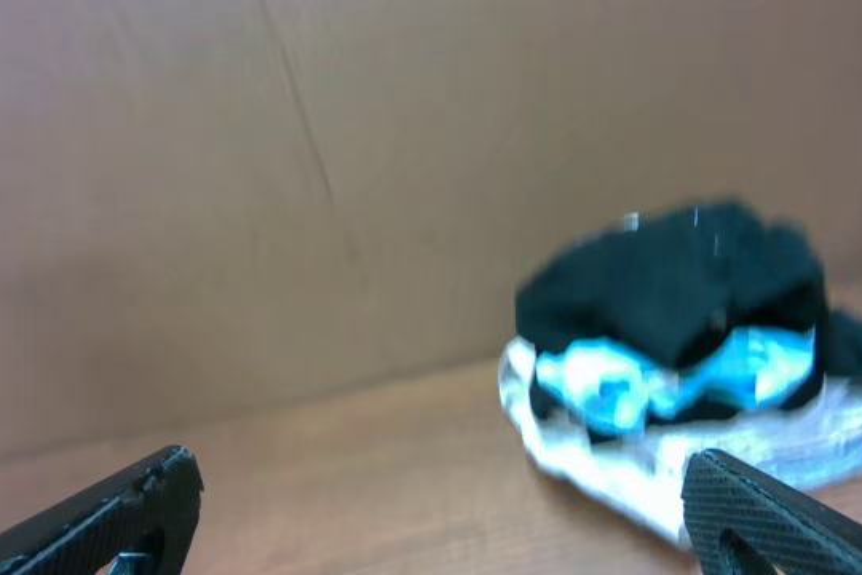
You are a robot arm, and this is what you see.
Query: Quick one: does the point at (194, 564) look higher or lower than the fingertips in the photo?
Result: Lower.
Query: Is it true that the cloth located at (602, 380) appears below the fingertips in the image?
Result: No.
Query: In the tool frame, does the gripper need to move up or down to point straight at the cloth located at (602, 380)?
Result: Down.
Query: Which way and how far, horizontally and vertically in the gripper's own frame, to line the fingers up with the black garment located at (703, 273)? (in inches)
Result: Right 7.7 inches, down 3.2 inches.
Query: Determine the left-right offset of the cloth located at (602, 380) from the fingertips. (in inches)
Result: Right 4.6 inches.
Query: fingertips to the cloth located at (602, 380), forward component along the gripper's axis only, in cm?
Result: 24.5 centimeters.
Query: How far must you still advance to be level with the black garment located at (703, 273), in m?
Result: 0.286 meters.
